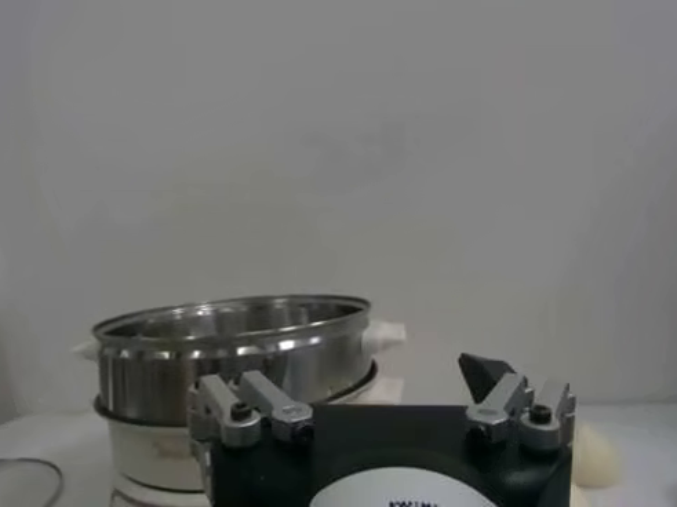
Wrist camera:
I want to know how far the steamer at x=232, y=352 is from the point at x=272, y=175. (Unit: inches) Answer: I'd say 18.6 inches.
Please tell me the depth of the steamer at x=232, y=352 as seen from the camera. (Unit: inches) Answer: Approximately 14.6 inches.
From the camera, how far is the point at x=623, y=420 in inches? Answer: I'd estimate 25.7 inches.
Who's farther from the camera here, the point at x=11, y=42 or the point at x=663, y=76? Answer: The farther one is the point at x=11, y=42.
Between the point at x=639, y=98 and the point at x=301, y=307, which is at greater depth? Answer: That would be the point at x=639, y=98.
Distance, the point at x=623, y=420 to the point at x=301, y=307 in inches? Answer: 20.1 inches or so.
